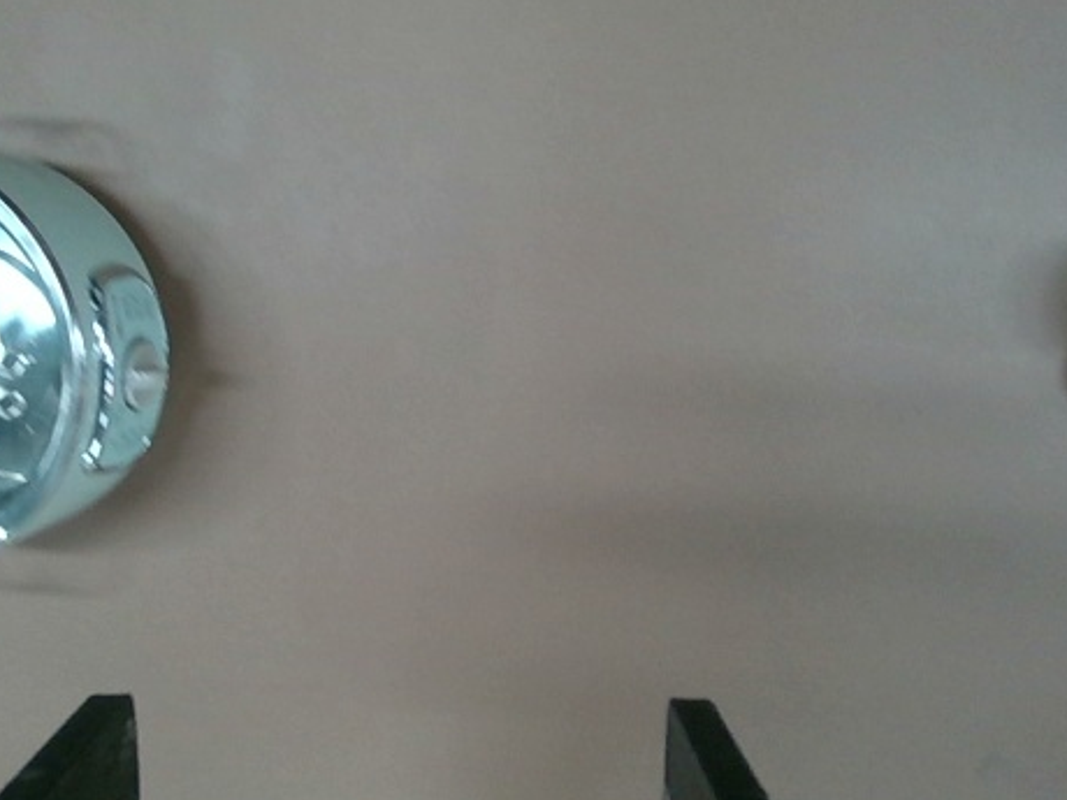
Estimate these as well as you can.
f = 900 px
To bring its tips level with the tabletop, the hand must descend 17.4 in.
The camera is 23.4 in above the tabletop.
